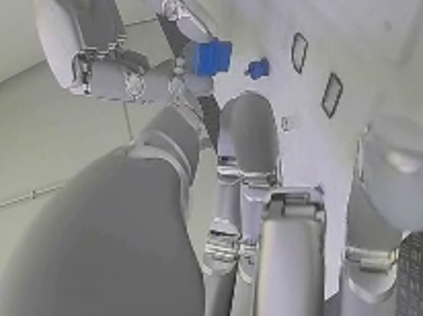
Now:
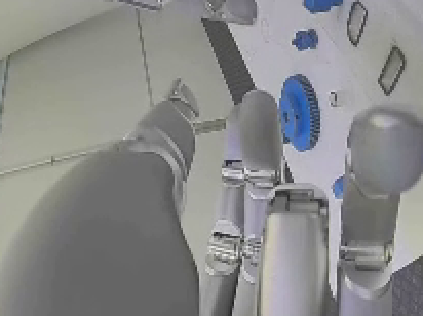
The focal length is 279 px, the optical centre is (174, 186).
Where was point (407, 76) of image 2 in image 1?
[345, 99]
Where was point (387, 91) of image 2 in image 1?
[329, 113]
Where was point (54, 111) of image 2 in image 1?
[32, 146]
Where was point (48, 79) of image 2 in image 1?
[25, 114]
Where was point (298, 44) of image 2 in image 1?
[252, 73]
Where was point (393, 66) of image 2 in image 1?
[332, 91]
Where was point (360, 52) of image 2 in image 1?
[304, 79]
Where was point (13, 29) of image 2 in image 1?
out of view
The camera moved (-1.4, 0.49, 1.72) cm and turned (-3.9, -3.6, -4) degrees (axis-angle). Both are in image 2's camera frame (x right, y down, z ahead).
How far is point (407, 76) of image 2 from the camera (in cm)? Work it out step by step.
In image 1: (345, 99)
Lens distortion: too large to triangulate
Depth ≈ 10.9 cm
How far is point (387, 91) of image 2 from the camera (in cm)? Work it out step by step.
In image 1: (329, 113)
Lens distortion: too large to triangulate
Depth ≈ 12.6 cm
